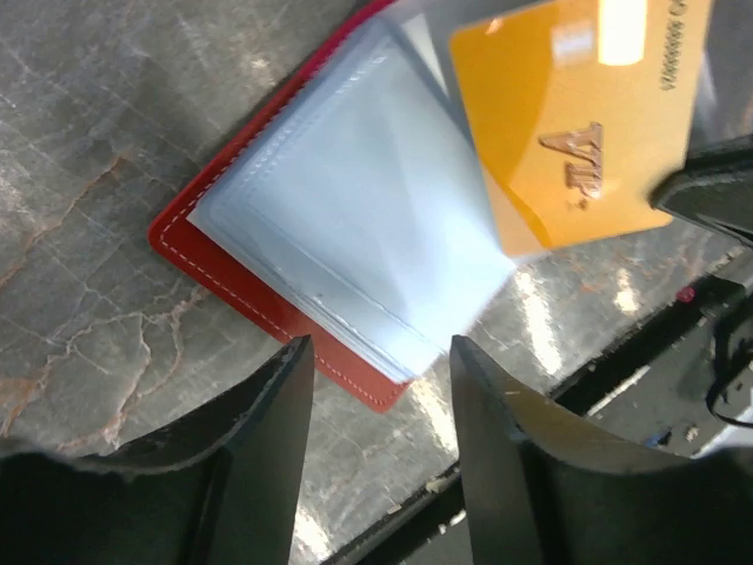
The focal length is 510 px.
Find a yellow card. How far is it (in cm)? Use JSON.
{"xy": [579, 67], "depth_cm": 11.5}
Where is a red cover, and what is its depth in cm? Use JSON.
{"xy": [180, 241], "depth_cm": 13.3}
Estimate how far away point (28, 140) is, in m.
0.111
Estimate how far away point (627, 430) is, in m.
0.284
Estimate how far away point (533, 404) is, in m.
0.094
